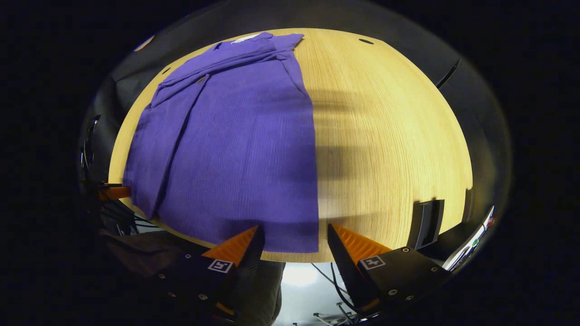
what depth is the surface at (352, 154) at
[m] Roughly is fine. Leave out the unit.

0.15

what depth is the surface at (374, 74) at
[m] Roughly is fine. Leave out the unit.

0.18

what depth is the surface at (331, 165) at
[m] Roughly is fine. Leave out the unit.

0.15

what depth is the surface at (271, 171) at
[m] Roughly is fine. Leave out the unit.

0.15

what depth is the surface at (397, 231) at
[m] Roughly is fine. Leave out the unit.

0.12

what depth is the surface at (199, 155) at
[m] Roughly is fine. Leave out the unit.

0.16

